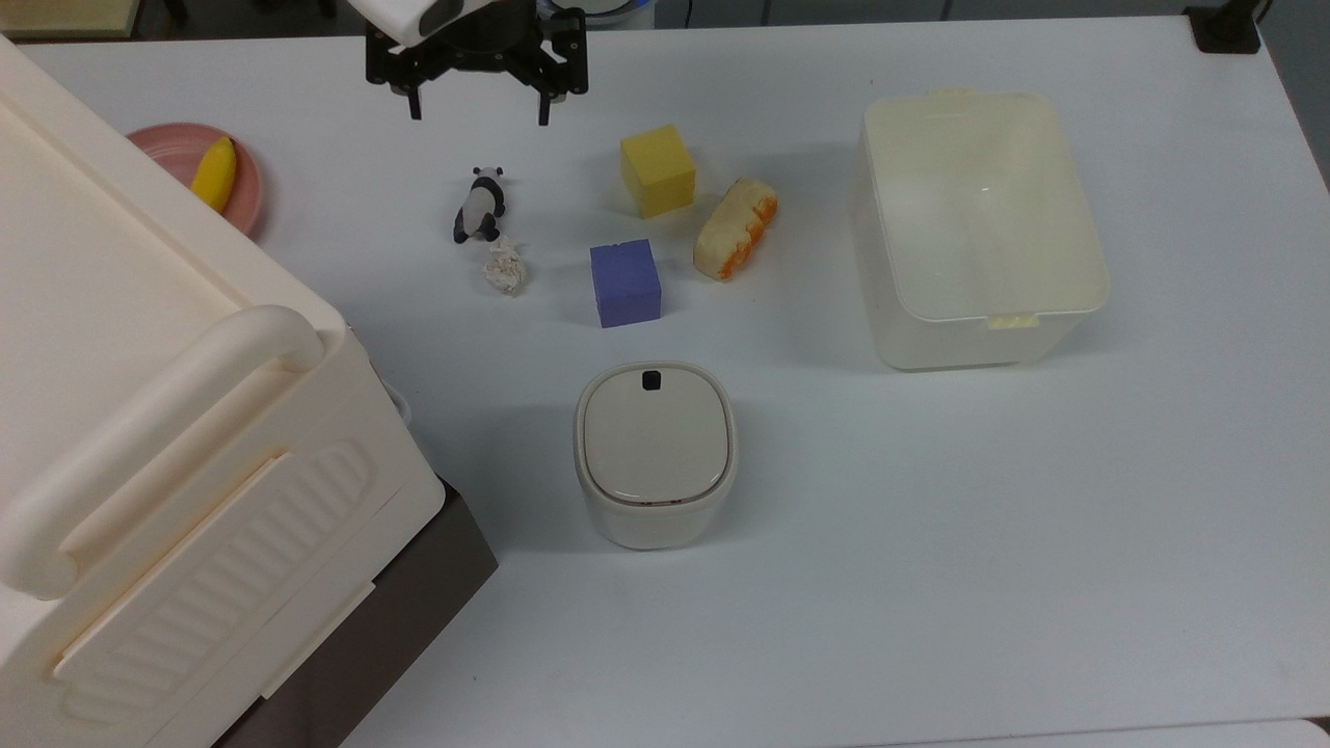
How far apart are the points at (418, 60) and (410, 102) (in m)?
0.044
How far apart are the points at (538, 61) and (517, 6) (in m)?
0.089
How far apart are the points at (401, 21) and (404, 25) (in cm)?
0.4
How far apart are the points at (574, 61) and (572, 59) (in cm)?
0.2
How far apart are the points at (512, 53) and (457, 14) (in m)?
0.073
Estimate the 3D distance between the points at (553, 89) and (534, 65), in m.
0.024
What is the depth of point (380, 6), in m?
0.488
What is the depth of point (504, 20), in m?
0.561
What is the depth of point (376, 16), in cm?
49.4
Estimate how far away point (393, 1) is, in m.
0.486
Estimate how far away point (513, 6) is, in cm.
55.5
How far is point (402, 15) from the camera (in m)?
0.487
